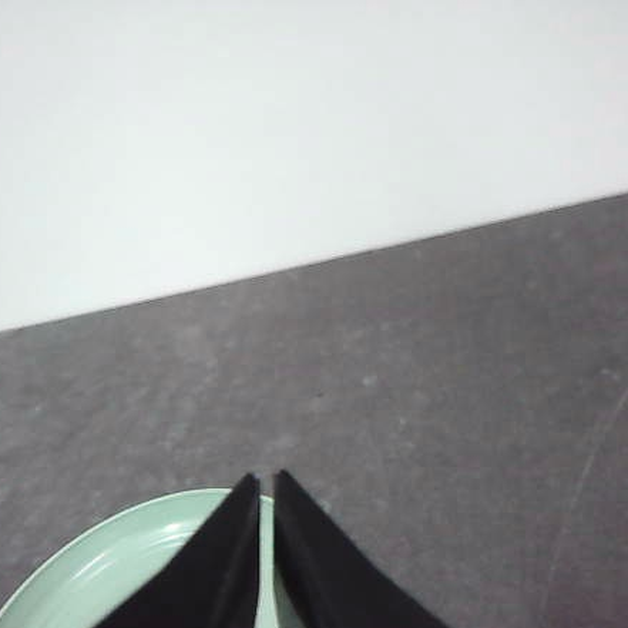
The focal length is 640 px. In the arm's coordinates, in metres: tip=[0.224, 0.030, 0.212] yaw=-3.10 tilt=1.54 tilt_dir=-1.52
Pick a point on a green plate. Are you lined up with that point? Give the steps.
Green plate: at (101, 591)
Where the gripper would land if lowered vertically: below the picture
Error right in the picture ≈ -0.161 m
Error up in the picture ≈ 0.192 m
Picture right, in the arm's axes = (cos(yaw), sin(yaw)) = (cos(-3.10), sin(-3.10)) = (-0.999, -0.042)
Picture up, in the arm's axes = (-sin(yaw), cos(yaw)) = (0.042, -0.999)
Move = error right × picture right + error up × picture up = -0.161 × (-0.999, -0.042) + 0.192 × (0.042, -0.999) = (0.169, -0.185) m
New position = tip + move = (0.224, 0.030) + (0.169, -0.185) = (0.393, -0.155) m
Distance to move = √(0.169² + (-0.185)²) = 0.251 m
Lined up (within 0.02 m)? 0.251 ≥ 0.02, so no
